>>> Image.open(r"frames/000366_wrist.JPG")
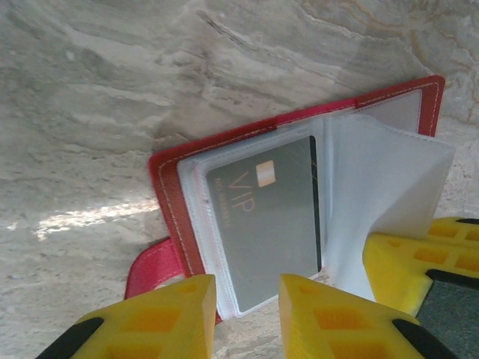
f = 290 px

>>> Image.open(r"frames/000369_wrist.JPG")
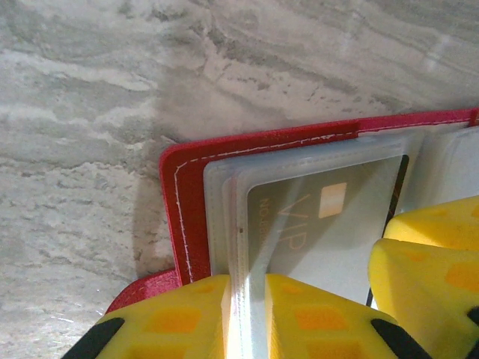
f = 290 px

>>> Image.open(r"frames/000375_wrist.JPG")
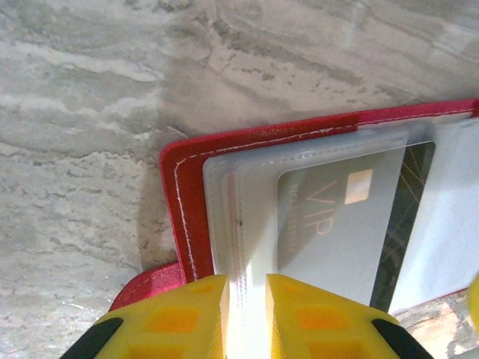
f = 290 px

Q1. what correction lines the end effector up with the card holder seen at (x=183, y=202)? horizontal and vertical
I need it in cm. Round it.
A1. Roughly 2 centimetres to the left and 3 centimetres up.

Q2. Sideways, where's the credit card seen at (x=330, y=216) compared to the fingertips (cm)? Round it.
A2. Estimate: 3 centimetres to the right.

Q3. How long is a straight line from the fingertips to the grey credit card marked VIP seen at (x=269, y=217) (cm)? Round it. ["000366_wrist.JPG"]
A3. The grey credit card marked VIP seen at (x=269, y=217) is 5 centimetres away.

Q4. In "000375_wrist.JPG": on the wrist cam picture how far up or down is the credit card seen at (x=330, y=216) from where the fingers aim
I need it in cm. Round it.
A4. 2 centimetres up.

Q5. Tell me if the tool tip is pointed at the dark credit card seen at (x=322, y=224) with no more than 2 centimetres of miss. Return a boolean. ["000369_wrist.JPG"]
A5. False

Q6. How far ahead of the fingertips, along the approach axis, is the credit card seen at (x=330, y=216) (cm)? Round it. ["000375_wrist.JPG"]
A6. Around 1 centimetre to go.

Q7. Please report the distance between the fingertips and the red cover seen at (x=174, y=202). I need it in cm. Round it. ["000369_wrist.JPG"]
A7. 4 centimetres away.

